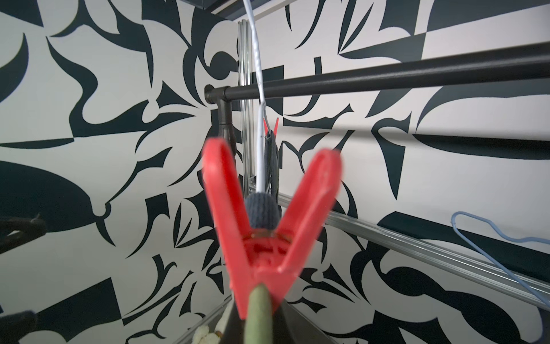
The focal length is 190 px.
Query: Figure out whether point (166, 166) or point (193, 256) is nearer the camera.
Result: point (166, 166)
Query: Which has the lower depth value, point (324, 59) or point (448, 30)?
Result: point (448, 30)
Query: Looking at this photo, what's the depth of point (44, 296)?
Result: 416 mm
